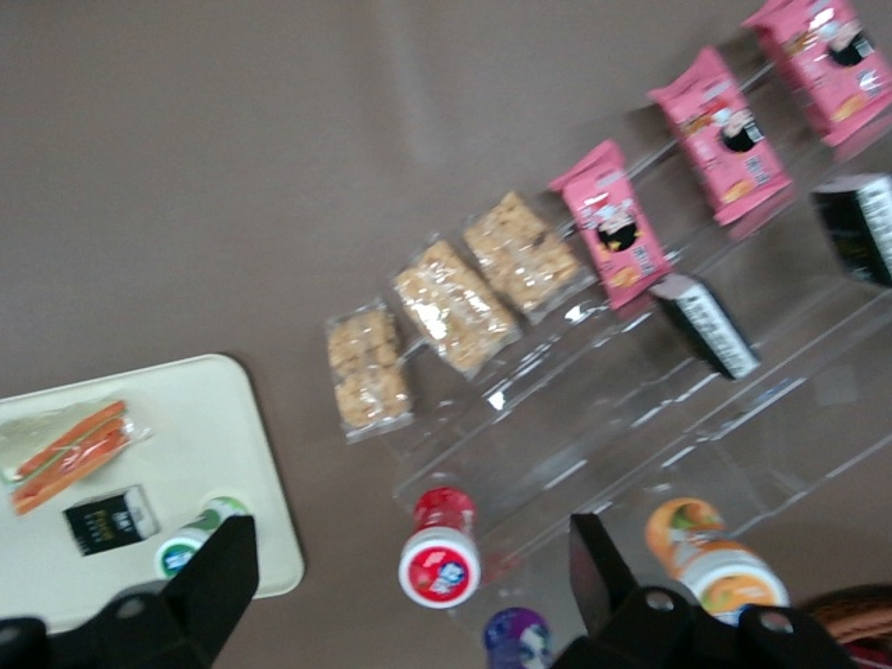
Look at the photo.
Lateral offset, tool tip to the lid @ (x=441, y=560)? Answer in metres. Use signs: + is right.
+0.001

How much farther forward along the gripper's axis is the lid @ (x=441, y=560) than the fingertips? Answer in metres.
0.201

